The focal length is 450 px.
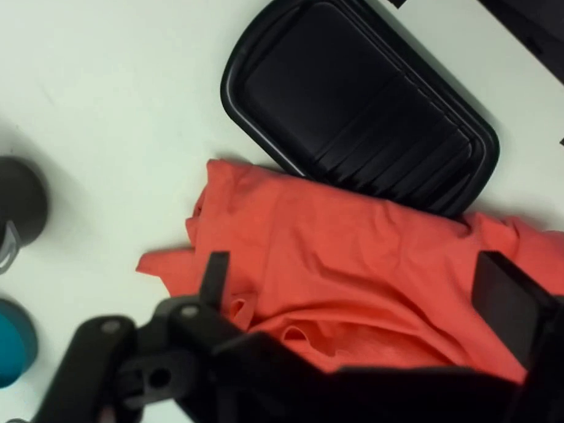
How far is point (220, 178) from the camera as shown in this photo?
1.481 ft

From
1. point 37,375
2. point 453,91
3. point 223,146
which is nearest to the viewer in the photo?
point 453,91

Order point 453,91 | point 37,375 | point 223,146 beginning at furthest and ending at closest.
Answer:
1. point 37,375
2. point 223,146
3. point 453,91

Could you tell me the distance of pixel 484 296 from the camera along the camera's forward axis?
15.4 centimetres

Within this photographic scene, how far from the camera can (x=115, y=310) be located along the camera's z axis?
0.54m

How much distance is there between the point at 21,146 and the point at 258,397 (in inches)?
20.65

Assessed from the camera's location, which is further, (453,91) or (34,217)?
(34,217)

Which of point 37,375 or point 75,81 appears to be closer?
point 75,81

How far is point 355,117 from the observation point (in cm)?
43.6

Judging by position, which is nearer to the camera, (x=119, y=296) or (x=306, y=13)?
(x=306, y=13)

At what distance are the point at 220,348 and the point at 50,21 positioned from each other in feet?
1.61

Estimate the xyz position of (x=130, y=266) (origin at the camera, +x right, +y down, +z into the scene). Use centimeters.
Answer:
(-17.8, 6.5, 52.1)

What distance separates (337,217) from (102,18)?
313mm

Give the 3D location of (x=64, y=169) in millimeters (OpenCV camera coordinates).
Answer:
(-248, -48, 503)

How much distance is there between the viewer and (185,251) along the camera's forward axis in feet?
1.63

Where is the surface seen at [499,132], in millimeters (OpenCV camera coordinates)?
(201, -73, 428)

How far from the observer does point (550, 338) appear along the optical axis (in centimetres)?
9.9

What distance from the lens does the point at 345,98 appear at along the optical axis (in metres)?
0.43

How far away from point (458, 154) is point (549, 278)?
13.3 cm

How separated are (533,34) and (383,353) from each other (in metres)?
1.01

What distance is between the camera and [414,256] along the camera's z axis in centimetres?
42.8

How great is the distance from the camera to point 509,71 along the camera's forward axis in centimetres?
41.5

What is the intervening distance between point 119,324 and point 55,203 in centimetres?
46.9
